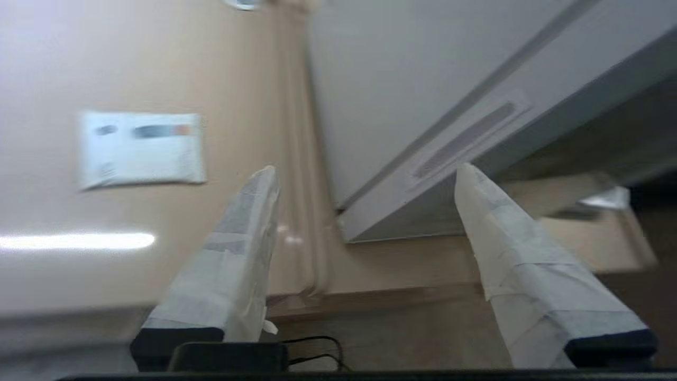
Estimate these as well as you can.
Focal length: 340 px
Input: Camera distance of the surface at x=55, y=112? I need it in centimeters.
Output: 39.6 cm
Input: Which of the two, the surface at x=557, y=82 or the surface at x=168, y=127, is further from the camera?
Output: The surface at x=168, y=127
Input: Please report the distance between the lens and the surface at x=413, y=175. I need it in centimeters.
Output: 34.3 cm
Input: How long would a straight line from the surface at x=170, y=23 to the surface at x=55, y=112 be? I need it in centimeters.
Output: 21.7 cm
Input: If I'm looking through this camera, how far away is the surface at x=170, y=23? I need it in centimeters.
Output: 51.8 cm
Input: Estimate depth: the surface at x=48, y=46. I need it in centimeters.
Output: 42.6 cm
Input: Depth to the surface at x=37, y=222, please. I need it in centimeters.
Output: 34.6 cm
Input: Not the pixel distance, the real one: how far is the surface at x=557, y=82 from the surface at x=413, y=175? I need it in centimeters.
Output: 15.0 cm
